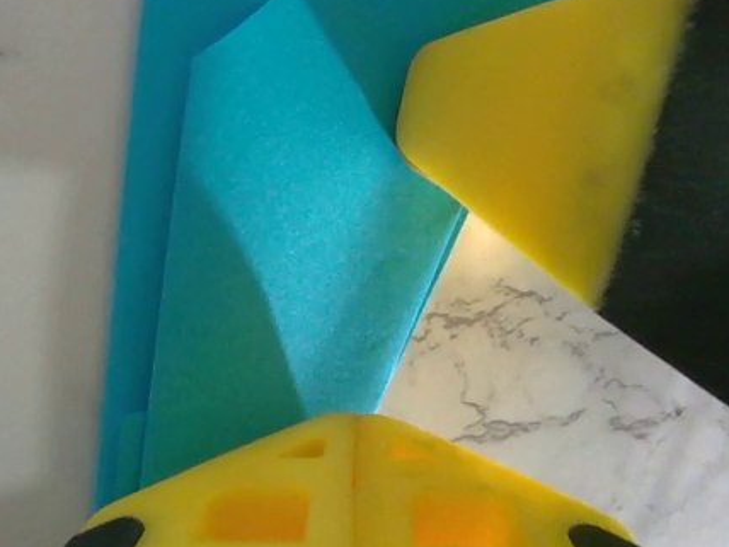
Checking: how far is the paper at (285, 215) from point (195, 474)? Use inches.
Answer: 1.3 inches.
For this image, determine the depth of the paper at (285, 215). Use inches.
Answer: 3.3 inches.
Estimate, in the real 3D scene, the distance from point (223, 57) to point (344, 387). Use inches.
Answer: 1.9 inches.
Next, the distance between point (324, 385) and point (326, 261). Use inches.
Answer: 0.7 inches.
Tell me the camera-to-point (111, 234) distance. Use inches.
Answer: 3.0 inches.
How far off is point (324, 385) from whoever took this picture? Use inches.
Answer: 3.7 inches.
